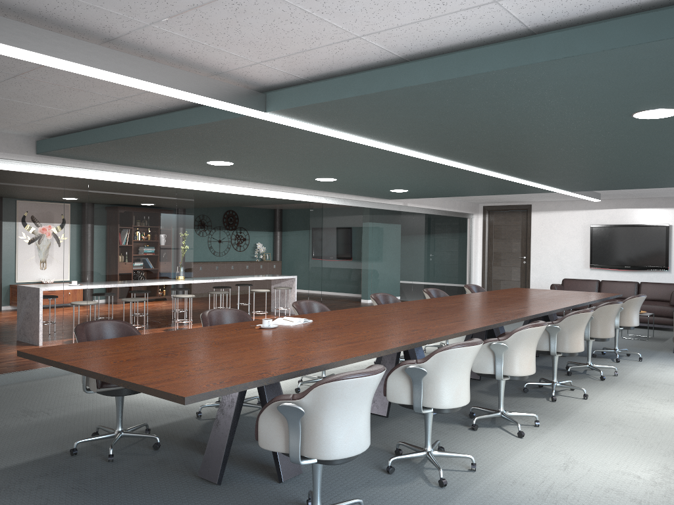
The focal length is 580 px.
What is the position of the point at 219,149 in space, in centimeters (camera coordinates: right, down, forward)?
(-96, -84, 476)

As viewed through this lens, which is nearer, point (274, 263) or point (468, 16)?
point (468, 16)

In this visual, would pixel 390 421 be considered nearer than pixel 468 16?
No

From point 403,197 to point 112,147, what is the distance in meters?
5.29

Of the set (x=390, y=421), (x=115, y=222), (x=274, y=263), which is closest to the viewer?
(x=390, y=421)

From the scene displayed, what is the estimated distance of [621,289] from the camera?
9941 millimetres

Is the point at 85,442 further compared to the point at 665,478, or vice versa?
the point at 85,442

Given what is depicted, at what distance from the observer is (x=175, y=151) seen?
489 centimetres

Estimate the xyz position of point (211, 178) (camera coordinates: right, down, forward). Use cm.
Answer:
(-145, -86, 676)

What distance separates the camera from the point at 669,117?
3.36 m

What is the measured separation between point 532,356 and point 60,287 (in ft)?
13.9

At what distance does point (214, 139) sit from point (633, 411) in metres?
3.85

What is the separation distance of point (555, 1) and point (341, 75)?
4.16 ft

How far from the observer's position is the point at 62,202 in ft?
18.0

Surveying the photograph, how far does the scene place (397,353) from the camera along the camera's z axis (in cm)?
442

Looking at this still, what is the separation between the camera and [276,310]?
427 inches

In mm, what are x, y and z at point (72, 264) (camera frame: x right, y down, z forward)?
(-2531, 116, 5576)

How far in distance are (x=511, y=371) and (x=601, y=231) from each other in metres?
7.88

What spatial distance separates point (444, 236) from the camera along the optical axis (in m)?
11.4

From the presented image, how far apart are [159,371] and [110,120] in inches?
103

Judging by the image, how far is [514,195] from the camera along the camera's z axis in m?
10.3

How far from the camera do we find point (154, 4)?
2.27 meters

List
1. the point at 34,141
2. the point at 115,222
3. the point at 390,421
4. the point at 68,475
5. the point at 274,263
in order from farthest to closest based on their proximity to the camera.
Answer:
1. the point at 274,263
2. the point at 115,222
3. the point at 34,141
4. the point at 390,421
5. the point at 68,475
